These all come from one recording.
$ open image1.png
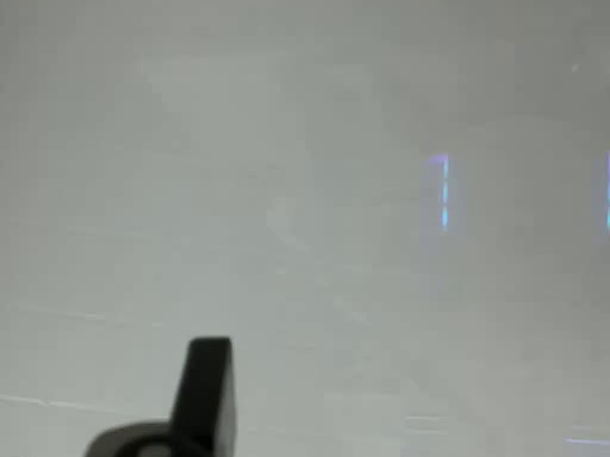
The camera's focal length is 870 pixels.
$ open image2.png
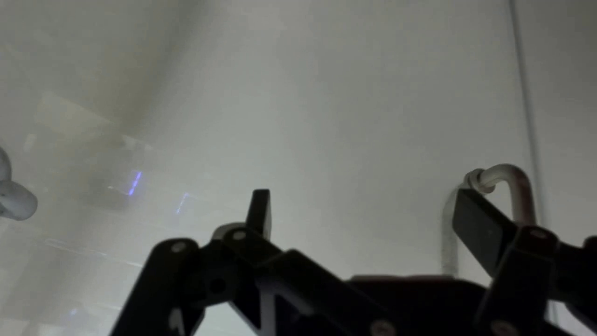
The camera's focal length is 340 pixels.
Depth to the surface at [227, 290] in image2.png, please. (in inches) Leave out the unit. 4.6
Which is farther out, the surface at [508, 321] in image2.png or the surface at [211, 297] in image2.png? surface at [211, 297] in image2.png
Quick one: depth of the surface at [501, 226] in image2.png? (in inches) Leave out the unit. 5.1
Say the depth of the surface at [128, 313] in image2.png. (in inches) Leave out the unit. 3.2
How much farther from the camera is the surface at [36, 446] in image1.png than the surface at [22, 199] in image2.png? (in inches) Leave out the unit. 16.0
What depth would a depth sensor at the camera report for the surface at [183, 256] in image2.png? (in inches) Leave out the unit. 4.2
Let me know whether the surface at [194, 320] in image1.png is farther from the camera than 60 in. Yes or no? No.
